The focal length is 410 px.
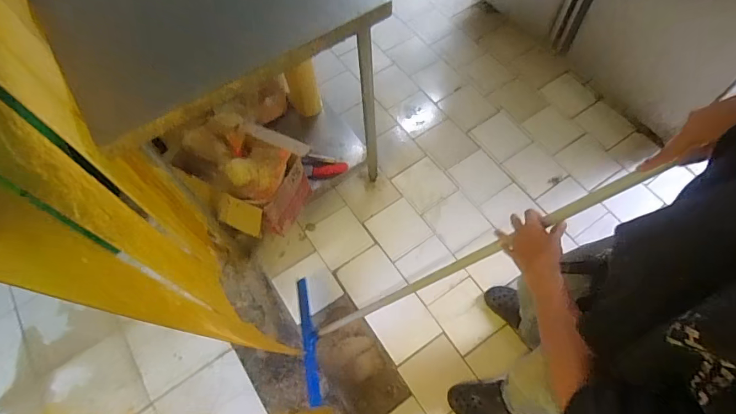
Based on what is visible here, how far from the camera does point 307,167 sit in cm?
149.4

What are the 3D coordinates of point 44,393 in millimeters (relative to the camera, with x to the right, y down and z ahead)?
(-1107, 638, 1393)

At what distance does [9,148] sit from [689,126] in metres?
0.877

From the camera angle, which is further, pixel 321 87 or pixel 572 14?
pixel 321 87

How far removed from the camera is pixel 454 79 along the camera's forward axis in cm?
196.4

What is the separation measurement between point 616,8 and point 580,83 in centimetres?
32.8

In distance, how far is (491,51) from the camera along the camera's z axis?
6.468ft

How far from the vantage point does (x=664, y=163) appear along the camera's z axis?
60.0 centimetres

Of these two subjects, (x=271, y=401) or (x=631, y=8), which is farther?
(x=631, y=8)

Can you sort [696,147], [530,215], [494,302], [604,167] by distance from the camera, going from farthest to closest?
[604,167] → [494,302] → [530,215] → [696,147]

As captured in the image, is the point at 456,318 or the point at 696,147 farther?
the point at 456,318

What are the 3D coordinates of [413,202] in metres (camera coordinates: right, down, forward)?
(0.185, -0.017, 1.655)

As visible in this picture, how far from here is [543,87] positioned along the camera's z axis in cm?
188.1

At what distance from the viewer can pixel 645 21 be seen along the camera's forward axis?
1551 millimetres

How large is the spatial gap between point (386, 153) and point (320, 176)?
0.387 metres

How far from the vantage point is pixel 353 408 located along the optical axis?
4.441ft

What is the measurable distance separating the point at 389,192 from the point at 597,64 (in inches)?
41.95

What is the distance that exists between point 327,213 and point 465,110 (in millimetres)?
817

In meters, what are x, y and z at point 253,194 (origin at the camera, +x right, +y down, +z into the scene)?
(-0.347, -0.038, 1.231)

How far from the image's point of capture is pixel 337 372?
4.602 feet

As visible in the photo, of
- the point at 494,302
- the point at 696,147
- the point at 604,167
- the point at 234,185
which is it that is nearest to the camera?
the point at 696,147

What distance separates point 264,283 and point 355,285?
1.173 feet

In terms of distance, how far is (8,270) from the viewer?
2.155 feet
